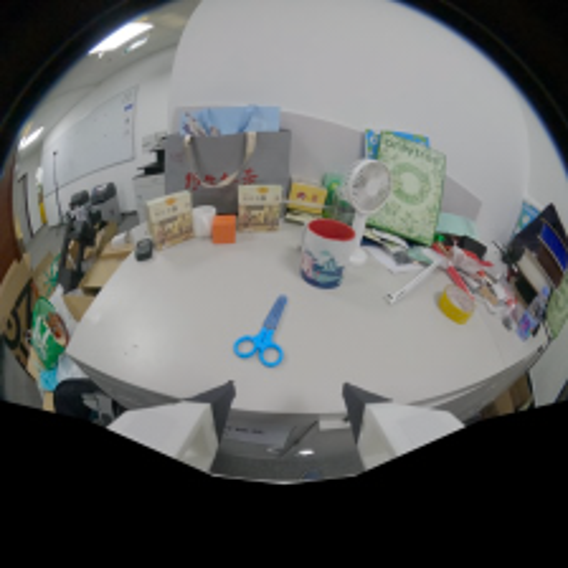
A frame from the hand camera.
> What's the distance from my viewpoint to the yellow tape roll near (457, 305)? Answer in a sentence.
In camera coordinates, the yellow tape roll near (457, 305) has a depth of 32.3 cm.
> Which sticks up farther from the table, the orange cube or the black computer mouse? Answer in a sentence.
The one that's taller is the orange cube.
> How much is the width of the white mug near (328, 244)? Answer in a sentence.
In reality, the white mug near (328, 244) is 7.3 cm wide.
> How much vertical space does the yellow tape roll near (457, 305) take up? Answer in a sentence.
As it sits, the yellow tape roll near (457, 305) is 3.5 cm tall.
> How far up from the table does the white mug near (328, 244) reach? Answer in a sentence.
In this pose, the height of the white mug near (328, 244) is 9.5 cm.
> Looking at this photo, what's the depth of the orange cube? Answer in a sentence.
The camera sees the orange cube at a depth of 44.5 cm.
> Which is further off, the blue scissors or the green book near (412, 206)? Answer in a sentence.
In terms of distance to the camera, between the blue scissors and the green book near (412, 206) the larger belongs to the green book.
